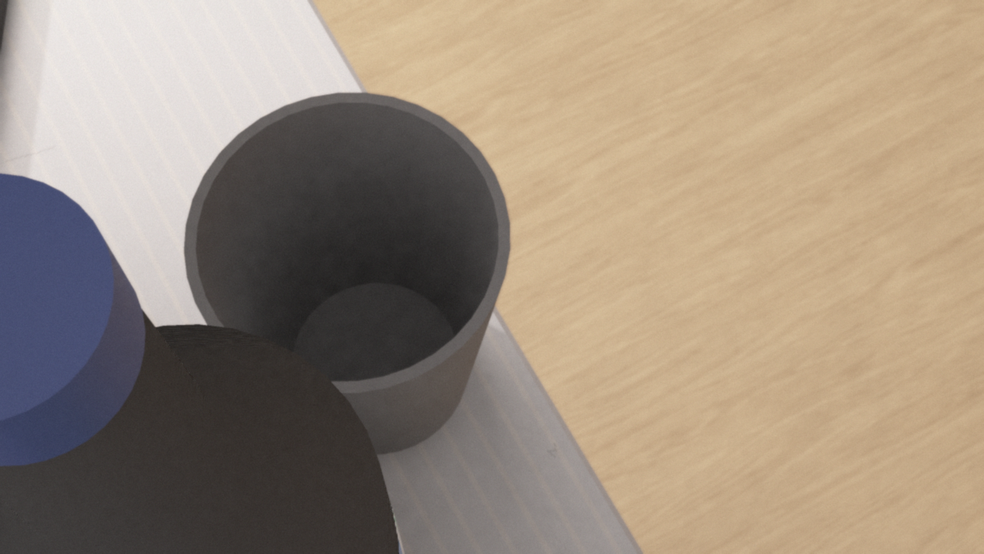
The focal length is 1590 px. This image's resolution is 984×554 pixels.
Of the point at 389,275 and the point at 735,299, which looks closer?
the point at 389,275

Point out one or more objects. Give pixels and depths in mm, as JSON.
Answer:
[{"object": "cup", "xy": [356, 252], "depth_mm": 478}]

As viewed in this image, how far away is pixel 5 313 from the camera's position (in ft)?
0.578

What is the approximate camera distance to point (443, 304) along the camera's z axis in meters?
0.487

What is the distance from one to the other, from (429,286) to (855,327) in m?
1.055

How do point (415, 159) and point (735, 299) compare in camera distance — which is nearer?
point (415, 159)

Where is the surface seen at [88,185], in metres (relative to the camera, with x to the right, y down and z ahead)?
(-0.130, -0.030, 0.513)

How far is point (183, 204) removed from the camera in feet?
1.675

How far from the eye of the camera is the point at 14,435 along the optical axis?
177mm

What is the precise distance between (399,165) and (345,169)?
0.62 inches

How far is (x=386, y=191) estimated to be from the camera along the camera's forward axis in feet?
1.468

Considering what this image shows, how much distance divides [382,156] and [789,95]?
46.81 inches

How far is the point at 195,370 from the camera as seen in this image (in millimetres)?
244

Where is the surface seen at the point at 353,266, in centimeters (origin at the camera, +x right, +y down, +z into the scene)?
(-4.2, -0.3, 48.5)

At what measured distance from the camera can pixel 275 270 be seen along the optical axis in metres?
0.457

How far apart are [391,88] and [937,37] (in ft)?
1.793

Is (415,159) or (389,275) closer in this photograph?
(415,159)

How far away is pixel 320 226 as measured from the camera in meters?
0.459
